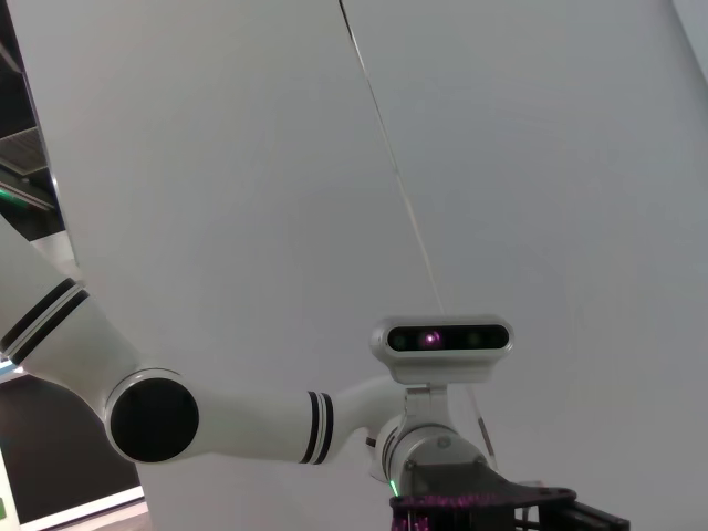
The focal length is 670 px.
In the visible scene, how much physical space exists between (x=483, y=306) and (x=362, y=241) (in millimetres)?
166

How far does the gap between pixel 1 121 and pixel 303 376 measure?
279.2 cm

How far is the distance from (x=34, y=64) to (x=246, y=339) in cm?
43.8

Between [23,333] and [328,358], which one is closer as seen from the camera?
[23,333]

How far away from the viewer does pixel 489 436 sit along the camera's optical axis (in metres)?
0.796

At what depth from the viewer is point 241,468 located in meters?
0.801

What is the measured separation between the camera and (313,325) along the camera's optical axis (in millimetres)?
811

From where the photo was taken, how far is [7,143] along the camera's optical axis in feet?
9.989

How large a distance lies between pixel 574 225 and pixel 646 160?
0.377ft

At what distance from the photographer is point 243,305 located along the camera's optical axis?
81.6cm

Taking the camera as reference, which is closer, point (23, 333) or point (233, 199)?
point (23, 333)

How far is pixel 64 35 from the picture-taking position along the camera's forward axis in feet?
2.791

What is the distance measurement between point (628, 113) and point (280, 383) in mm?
531

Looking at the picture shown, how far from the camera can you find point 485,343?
482 millimetres

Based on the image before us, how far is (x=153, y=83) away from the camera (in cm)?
84.3

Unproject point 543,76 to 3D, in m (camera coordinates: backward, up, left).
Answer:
(-0.821, 0.232, -0.222)

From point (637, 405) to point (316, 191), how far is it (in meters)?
0.456

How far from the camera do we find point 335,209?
82.1cm

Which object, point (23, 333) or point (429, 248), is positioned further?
point (429, 248)

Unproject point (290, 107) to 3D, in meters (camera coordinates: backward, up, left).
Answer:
(-0.832, 0.198, 0.088)

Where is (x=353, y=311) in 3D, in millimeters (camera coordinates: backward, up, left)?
(-810, -53, 10)
